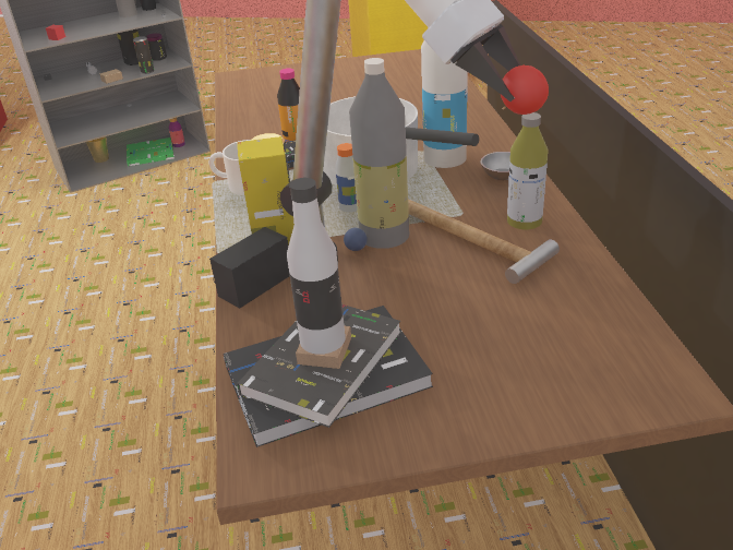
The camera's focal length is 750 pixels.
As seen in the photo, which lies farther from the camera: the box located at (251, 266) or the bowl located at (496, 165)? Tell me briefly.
The bowl is more distant.

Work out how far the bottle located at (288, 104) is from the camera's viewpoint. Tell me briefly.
Roughly 1.56 metres from the viewpoint.

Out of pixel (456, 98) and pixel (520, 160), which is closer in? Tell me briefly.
Pixel (520, 160) is closest.

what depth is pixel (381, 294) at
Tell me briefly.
About 1.17 metres from the camera.

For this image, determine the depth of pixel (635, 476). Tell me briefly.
Somewhere near 1.58 metres.

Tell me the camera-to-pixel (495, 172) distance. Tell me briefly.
Roughly 1.42 metres from the viewpoint.

